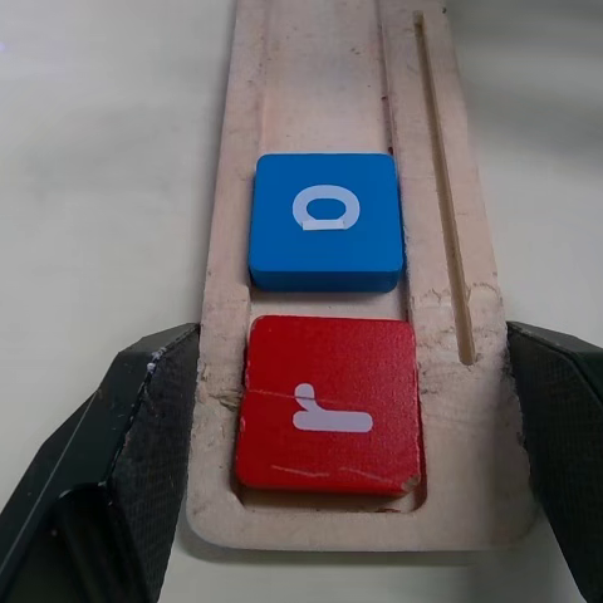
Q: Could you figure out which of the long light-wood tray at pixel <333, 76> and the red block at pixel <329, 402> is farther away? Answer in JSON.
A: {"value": "long light-wood tray"}
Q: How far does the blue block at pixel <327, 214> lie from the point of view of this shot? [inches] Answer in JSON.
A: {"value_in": 4}
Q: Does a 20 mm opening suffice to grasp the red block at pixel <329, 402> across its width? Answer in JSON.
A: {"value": false}
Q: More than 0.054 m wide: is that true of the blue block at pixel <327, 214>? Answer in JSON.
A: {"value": false}
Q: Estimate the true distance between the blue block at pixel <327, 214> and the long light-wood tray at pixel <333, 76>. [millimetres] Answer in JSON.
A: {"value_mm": 48}
